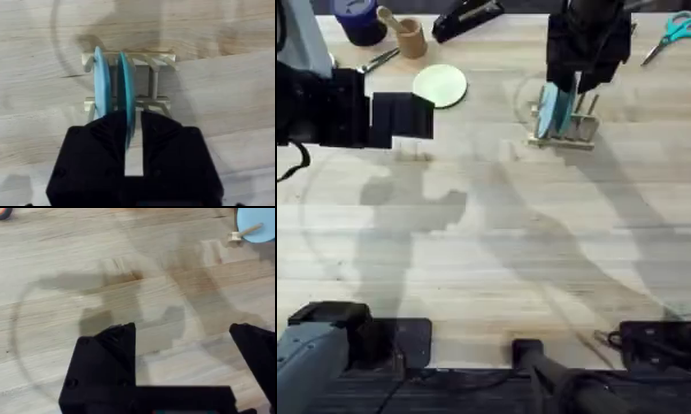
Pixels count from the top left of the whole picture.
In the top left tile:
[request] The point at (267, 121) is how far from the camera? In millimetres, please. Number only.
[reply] 361
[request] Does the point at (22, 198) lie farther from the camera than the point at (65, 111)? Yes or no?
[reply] Yes.
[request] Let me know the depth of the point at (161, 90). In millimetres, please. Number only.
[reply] 319
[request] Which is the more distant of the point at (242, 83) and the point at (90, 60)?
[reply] point at (242, 83)
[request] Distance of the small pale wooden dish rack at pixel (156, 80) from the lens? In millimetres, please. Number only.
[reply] 302
